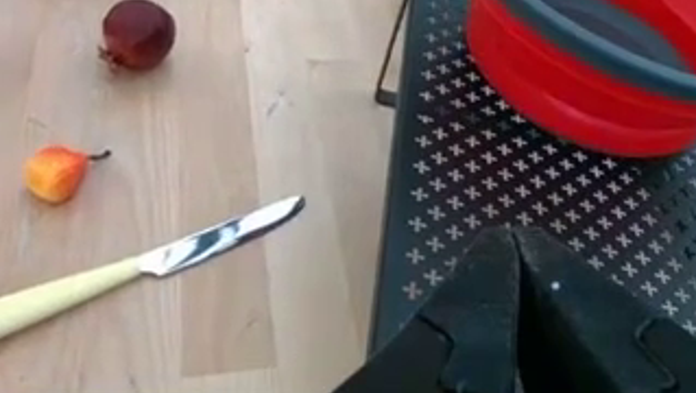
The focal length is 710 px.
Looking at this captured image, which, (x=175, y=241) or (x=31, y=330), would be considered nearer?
(x=31, y=330)

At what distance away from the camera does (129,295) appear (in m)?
0.405

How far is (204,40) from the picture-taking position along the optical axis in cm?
54.5

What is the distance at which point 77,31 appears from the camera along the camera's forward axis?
523 millimetres

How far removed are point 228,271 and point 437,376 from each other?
0.372 metres

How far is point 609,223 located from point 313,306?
0.600ft

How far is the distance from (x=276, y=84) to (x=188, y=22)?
8.9 centimetres

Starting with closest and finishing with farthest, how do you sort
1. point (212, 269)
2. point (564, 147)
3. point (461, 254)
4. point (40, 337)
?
1. point (461, 254)
2. point (564, 147)
3. point (40, 337)
4. point (212, 269)

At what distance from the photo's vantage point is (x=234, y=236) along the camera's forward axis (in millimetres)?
438

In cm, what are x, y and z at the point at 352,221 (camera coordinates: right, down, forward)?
(0.5, 1.5, 46.5)

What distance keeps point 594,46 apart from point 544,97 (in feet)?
0.193

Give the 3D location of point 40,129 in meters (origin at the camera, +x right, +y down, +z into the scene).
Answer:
(-0.191, -0.044, 0.465)

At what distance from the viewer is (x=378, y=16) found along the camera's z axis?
1.991 ft

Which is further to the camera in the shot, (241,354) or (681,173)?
(241,354)

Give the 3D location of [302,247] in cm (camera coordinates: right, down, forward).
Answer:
(-2.6, 3.1, 44.5)

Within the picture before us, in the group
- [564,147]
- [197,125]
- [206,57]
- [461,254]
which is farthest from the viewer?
[206,57]

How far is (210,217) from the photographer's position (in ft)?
1.464

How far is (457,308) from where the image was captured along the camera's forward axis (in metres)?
0.075

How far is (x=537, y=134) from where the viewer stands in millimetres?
346

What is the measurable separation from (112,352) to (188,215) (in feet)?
0.309

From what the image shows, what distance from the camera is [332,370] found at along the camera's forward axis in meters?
0.400

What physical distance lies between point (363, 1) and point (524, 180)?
0.345 meters

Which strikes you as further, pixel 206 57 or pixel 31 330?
pixel 206 57
